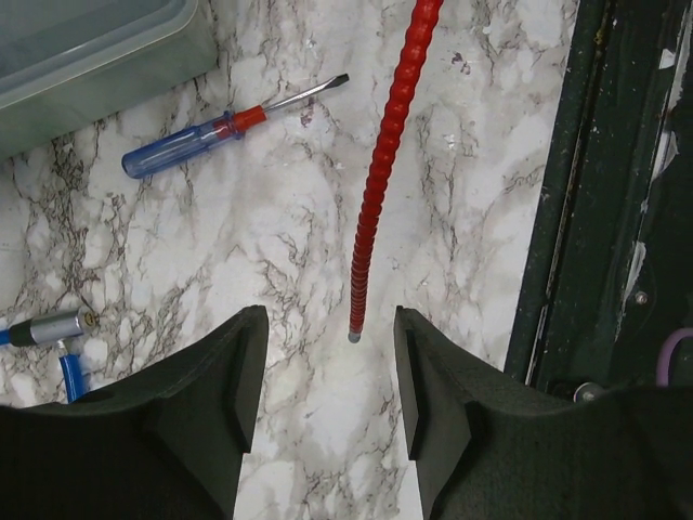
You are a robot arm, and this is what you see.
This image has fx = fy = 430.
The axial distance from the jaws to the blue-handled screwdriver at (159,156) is 0.20 meters.
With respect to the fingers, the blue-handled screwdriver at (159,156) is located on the left.
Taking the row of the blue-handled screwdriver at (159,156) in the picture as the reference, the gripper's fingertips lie below it.
